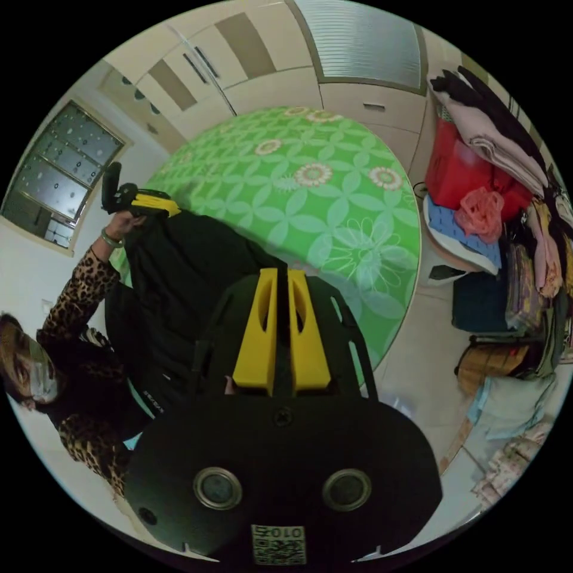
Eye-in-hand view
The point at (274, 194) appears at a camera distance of 32 cm.
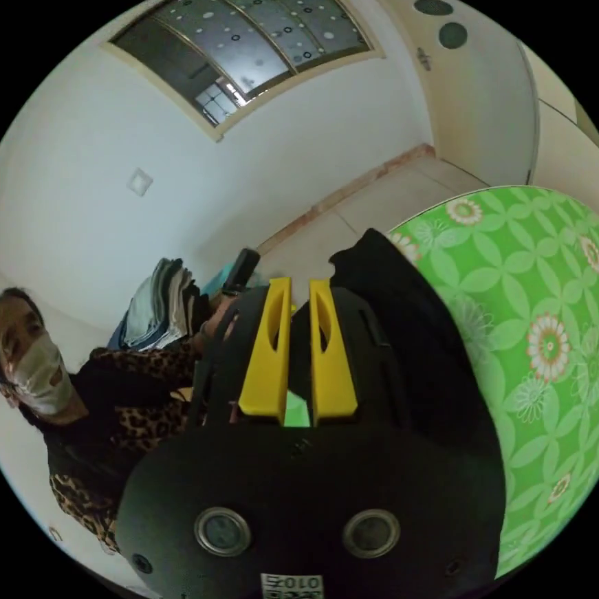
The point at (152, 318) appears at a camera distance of 58 cm.
